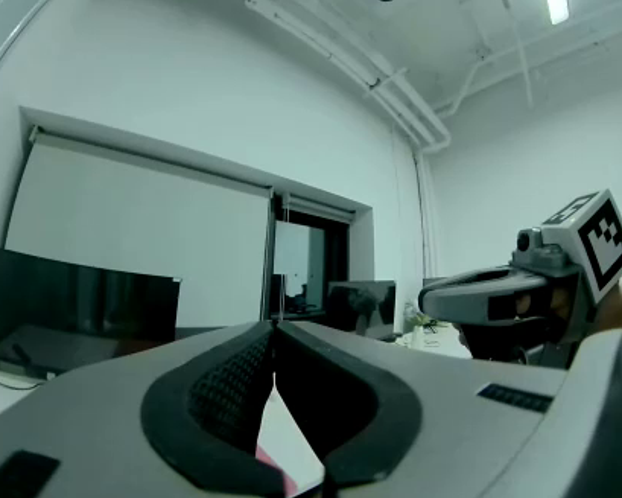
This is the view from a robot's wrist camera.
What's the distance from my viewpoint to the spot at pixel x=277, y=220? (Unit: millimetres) 1570 mm.
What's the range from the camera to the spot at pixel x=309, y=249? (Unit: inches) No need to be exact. 71 in.
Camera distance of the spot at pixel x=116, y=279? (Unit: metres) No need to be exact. 0.56 m.
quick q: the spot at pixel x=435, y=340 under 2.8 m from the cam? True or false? True.
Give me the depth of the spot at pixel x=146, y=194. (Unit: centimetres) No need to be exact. 90 cm.
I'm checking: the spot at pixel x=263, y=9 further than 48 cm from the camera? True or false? True.
